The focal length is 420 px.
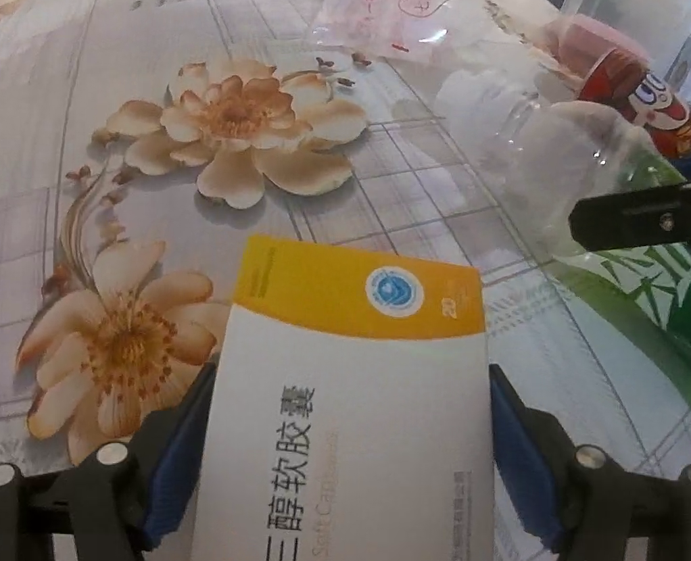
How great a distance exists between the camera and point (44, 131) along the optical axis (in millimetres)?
167

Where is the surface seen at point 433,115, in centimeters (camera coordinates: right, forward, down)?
(4.9, 21.4, -9.1)

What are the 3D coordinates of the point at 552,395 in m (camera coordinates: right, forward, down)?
(0.077, 0.136, 0.043)

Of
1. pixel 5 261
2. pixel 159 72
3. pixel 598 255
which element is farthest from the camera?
pixel 159 72

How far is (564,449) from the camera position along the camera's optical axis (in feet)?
0.25

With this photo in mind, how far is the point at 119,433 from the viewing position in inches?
4.25

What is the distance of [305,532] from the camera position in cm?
8.2

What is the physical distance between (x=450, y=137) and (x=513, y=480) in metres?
0.17

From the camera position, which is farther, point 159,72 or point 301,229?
point 159,72

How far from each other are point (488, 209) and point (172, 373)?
149mm

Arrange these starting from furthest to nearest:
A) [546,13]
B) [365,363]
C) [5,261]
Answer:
1. [546,13]
2. [5,261]
3. [365,363]

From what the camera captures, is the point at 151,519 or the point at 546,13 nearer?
the point at 151,519

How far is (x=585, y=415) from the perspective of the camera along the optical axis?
0.437ft

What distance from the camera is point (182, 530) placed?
3.82 inches

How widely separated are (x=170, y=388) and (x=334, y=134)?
0.14m

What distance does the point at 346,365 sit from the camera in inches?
4.16

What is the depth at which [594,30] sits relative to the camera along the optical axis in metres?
0.26

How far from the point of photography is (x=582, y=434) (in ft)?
0.42

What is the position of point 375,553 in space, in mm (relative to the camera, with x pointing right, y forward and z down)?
(7, 81, 63)

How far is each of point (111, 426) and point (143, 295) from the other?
4.7cm

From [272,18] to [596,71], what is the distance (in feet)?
0.75

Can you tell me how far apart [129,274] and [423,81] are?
0.20 meters
